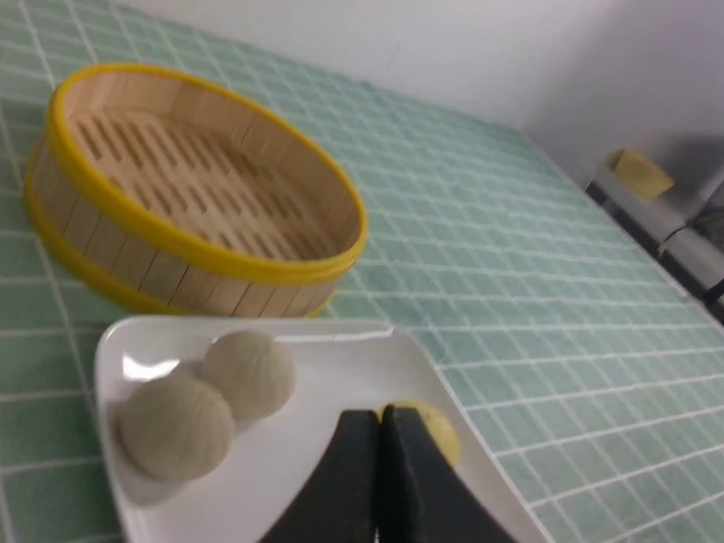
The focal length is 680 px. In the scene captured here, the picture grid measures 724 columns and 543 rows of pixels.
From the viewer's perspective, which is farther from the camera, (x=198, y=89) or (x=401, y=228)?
(x=401, y=228)

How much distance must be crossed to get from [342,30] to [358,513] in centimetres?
87.1

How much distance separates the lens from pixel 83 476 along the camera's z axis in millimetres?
297

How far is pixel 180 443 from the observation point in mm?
292

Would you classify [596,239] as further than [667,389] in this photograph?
Yes

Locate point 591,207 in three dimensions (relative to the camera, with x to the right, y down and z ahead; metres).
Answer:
(0.374, -0.105, 1.119)

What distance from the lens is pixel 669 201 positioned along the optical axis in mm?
1564

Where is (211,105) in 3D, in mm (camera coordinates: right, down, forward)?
(-116, -127, 525)

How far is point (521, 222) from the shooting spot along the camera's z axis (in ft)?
2.897

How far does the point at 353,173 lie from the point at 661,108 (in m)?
0.925

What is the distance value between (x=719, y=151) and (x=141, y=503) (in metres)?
1.646

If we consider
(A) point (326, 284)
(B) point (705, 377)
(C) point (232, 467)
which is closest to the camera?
(C) point (232, 467)

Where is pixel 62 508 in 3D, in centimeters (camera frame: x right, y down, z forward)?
(-12.4, 9.8, 28.1)

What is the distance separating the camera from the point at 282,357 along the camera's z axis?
35.9 centimetres

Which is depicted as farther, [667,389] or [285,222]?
[667,389]

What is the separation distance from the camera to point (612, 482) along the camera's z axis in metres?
0.527

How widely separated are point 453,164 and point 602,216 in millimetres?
339

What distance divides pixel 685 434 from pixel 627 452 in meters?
0.126

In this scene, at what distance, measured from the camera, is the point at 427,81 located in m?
1.028

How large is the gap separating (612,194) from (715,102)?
0.918 feet

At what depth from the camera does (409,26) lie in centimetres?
93.4

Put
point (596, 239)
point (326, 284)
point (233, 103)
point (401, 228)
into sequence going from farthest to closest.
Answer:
point (596, 239), point (401, 228), point (233, 103), point (326, 284)

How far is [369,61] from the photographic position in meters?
0.945
